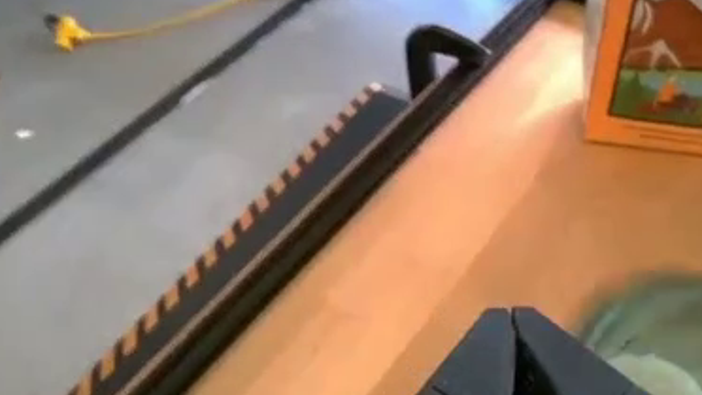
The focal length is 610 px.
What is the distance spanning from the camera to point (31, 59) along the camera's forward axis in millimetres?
2219

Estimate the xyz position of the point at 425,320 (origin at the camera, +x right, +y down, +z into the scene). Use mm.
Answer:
(52, 84, 416)

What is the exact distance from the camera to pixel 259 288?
441 mm

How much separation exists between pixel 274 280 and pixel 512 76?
0.289 meters

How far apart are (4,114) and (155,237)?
0.781 metres

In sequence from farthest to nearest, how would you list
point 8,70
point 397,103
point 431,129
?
1. point 8,70
2. point 397,103
3. point 431,129

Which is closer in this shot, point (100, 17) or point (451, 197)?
point (451, 197)

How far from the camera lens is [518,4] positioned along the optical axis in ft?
1.968

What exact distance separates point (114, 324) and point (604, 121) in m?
1.300

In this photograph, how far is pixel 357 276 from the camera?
0.446 metres

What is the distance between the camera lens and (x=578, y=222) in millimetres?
444

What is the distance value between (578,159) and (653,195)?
0.067 metres

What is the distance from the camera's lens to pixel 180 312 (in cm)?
144.6

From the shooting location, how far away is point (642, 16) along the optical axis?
395 millimetres

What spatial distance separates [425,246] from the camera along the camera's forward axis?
1.488ft

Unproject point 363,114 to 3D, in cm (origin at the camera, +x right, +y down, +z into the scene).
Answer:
(4.2, -23.5, 177.0)

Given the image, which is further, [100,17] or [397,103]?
[100,17]

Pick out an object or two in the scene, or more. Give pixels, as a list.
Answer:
- glass [699,373]
